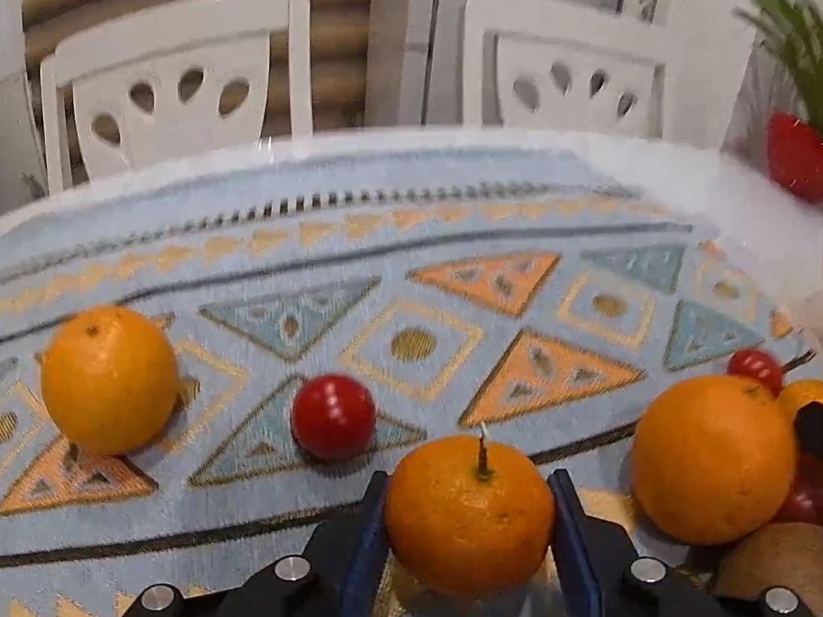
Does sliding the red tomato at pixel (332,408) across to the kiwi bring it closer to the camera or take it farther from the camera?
Closer.
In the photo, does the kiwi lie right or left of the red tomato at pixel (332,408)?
Right.
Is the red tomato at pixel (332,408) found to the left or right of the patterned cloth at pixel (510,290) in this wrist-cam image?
Left.
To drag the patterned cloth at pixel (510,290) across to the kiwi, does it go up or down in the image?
Down.
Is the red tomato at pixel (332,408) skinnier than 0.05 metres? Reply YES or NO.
YES.
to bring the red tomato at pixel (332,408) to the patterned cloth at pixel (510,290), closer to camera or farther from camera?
Farther.
